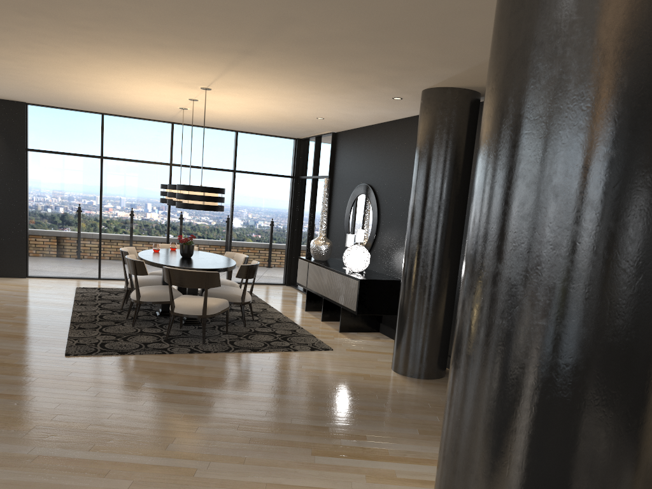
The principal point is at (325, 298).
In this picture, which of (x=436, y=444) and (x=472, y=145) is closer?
(x=436, y=444)

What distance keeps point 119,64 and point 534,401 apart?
5.29 meters

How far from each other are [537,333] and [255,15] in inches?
120

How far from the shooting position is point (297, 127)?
8.79 m

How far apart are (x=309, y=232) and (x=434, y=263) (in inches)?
189

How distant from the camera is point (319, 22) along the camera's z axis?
3.57m

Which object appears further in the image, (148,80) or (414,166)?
(148,80)

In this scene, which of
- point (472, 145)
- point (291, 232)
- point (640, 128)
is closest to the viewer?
point (640, 128)

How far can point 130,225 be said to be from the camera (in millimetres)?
9600

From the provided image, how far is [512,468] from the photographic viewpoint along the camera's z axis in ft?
4.64

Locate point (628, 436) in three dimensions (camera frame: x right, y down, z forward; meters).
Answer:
(0.77, 0.35, 1.43)

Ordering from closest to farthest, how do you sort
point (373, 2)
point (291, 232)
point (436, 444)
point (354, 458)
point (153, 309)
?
point (373, 2) < point (354, 458) < point (436, 444) < point (153, 309) < point (291, 232)

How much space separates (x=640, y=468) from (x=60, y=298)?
771 cm

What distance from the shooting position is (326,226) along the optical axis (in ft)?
27.5

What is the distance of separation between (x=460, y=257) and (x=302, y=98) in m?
2.49

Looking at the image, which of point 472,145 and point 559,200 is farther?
point 472,145

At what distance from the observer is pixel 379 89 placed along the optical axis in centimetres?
543

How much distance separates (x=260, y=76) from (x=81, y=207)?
17.3ft

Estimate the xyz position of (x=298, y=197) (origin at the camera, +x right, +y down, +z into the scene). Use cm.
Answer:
(-51, -187, 1043)

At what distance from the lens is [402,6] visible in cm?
315

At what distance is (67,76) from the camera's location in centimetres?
620

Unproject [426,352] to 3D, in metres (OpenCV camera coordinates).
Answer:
(0.98, 0.53, 5.46)

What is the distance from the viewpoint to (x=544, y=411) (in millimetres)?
1372
